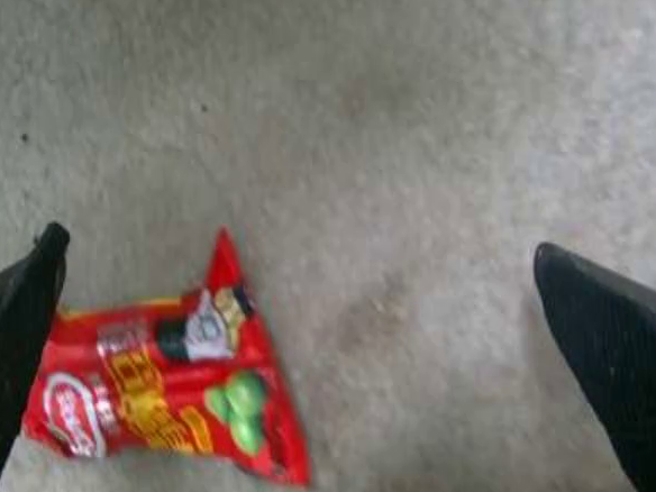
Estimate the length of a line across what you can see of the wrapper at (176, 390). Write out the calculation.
Real size ≈ 7.1 cm
Endpoints: (42, 442), (275, 353)
Size in pixels = √((275 − 42)² + (442 − 353)²) = 249 px
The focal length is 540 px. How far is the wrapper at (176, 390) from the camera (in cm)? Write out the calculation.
Depth = focal length × real size / size in pixels = 540 × 7.1 / 249 = 15.4 cm
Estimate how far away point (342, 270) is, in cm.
16.4
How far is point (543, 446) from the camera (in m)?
0.149
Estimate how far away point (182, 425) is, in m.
0.151
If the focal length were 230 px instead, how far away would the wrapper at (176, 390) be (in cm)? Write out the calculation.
Depth = focal length × real size / size in pixels = 230 × 7.1 / 249 = 6.6 cm
